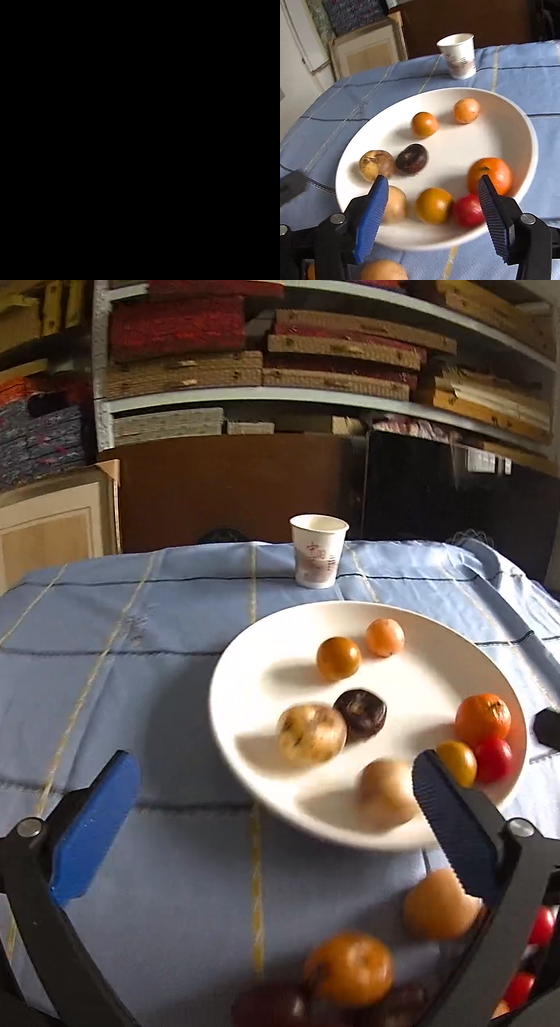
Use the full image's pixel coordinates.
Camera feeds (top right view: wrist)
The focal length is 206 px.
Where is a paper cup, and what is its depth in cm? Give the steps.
Location: (459, 55)
Edges: (443, 57), (475, 55)
Size in pixels = √((475 - 443)² + (57 - 55)²) = 32 px
True size ≈ 6.5 cm
Distance = focal length · true size / size in pixels = 206 · 6.5 / 32 = 41.8 cm
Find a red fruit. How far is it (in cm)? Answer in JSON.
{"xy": [467, 210], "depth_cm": 16.7}
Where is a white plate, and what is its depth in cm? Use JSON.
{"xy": [516, 113], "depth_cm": 24.9}
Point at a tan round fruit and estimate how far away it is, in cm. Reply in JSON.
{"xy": [396, 203], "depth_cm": 20.0}
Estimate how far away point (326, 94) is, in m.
0.603
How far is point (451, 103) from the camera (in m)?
0.332
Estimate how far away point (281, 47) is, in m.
1.068
